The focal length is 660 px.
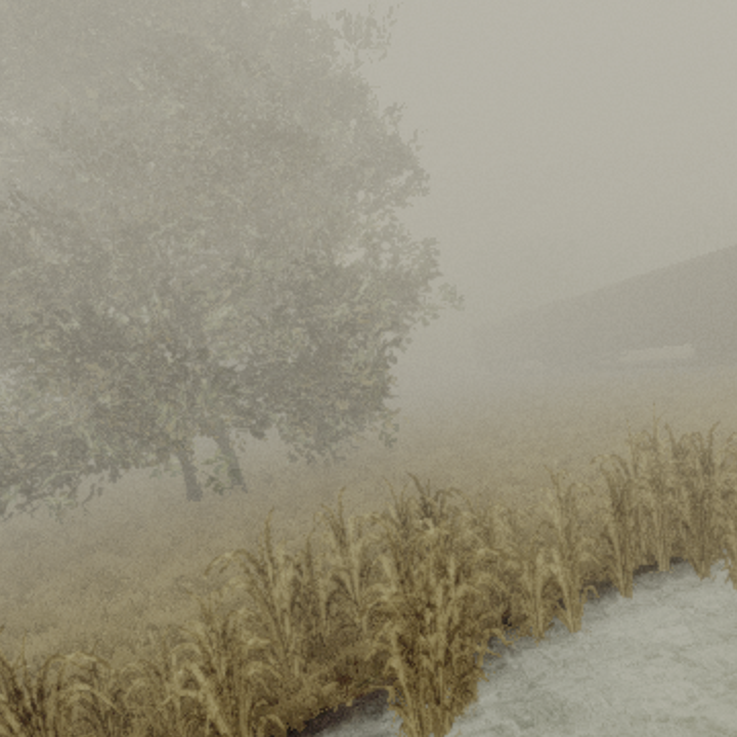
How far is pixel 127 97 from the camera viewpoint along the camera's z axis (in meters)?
17.2

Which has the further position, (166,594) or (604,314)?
(604,314)

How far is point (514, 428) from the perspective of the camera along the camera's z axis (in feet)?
75.9

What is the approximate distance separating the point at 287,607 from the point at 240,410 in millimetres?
11485

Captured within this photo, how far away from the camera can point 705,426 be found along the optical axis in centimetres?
1494

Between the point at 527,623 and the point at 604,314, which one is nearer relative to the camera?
the point at 527,623

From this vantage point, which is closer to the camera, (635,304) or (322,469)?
(322,469)

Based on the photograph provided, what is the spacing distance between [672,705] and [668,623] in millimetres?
1519

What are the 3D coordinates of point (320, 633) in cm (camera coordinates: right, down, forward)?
(-54, 317, 766)

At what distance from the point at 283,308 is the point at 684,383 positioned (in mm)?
17289

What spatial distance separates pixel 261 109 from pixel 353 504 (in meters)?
9.26

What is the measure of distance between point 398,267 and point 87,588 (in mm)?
13239

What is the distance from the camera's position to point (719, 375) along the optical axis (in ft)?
84.9

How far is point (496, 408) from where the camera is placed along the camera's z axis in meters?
28.6

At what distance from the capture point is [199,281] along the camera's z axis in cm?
1689

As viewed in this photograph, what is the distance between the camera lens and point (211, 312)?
17.1 meters

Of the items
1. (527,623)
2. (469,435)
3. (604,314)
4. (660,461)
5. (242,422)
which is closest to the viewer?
(527,623)

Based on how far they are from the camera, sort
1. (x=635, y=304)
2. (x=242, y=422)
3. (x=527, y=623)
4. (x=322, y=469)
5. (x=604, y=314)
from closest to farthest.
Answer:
(x=527, y=623) < (x=242, y=422) < (x=322, y=469) < (x=635, y=304) < (x=604, y=314)

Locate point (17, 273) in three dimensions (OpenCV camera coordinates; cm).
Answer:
(-748, -193, 1611)

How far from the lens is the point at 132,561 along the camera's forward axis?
1441 centimetres

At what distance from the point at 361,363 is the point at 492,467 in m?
4.29

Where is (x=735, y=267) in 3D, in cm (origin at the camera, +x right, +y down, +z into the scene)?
(1539, -423, 2597)
